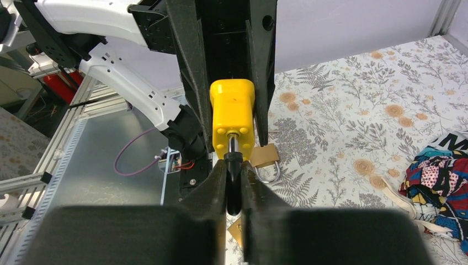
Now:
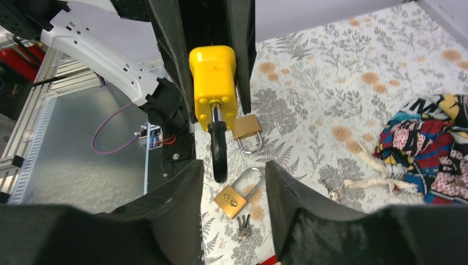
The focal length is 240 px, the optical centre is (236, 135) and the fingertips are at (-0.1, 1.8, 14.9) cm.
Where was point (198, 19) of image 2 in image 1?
[218, 54]
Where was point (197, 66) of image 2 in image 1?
[217, 97]
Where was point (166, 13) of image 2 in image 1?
[191, 48]
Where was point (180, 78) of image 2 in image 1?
[200, 108]
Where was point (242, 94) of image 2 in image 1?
[259, 126]
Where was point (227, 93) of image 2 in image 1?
[244, 124]
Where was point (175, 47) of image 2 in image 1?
[197, 79]
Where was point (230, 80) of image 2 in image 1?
[248, 112]
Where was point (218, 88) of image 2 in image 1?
[236, 119]
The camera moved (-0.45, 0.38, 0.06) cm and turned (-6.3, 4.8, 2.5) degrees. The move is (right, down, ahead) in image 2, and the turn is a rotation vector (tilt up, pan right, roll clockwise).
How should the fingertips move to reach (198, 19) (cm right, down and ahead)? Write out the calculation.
In image 1: (218, 54)
Lens distortion: small
Corrected for the turn = (218, 54) rotated by (6.3, -4.8, -2.5) degrees = (192, 24)
Shift in x = 192 − 198 = -6 px, too small to triangulate
Depth ≈ 18.4 cm
Right of the camera = (x − centre x) × depth / focal length = (198 − 236) × 18.4 / 240 = -2.9 cm
Down from the camera = (y − centre y) × depth / focal length = (19 − 135) × 18.4 / 240 = -8.9 cm
From the fingertips = (right, down, depth) − fingertips = (-2.9, -8.9, 18.4) − (-0.1, 1.8, 14.9) = (-2.8, -10.7, 3.5) cm
Would closing now pinch that exact spot? no
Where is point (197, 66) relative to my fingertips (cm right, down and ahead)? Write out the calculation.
In image 1: (217, 97)
Lens distortion: small
Corrected for the turn = (217, 97) rotated by (6.3, -4.8, -2.5) degrees = (194, 70)
Shift in y = 70 − 66 = 4 px, too small to triangulate
Depth ≈ 13.8 cm
Right of the camera = (x − centre x) × depth / focal length = (197 − 236) × 13.8 / 240 = -2.2 cm
Down from the camera = (y − centre y) × depth / focal length = (66 − 135) × 13.8 / 240 = -4.0 cm
From the fingertips = (right, down, depth) − fingertips = (-2.2, -4.0, 13.8) − (-0.1, 1.8, 14.9) = (-2.1, -5.8, -1.1) cm
Would closing now pinch that exact spot? no
